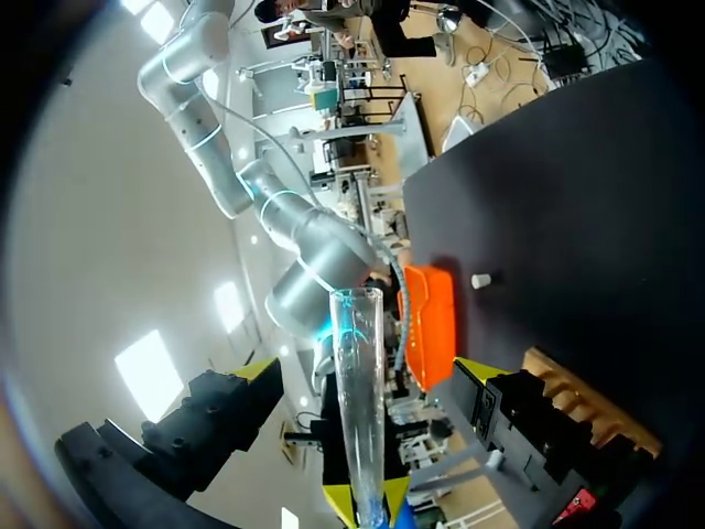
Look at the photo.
Along the viewing direction, how far away is the tray at (x=432, y=320)? (Unit: meters)
Answer: 0.46m
Along the viewing direction, how far away is point (x=177, y=321)? (Unit: meters)
Answer: 1.70m
Along the viewing direction, how far away is point (x=229, y=273)? (Unit: meters)
Answer: 3.07m
